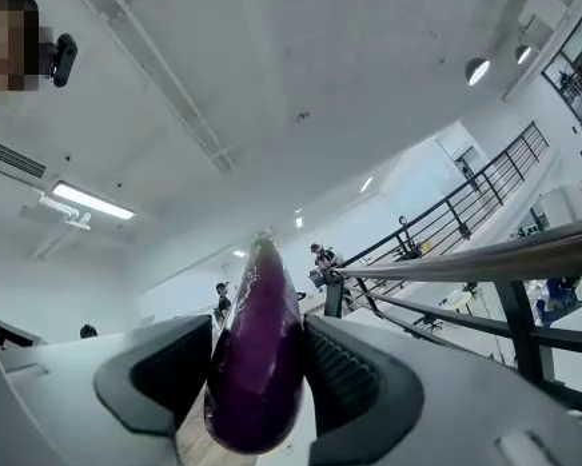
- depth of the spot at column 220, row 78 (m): 1.95
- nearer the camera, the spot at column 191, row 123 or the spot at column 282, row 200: spot at column 191, row 123
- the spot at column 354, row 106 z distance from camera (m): 3.62
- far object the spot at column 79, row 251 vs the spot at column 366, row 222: spot at column 366, row 222
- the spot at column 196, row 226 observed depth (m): 3.44
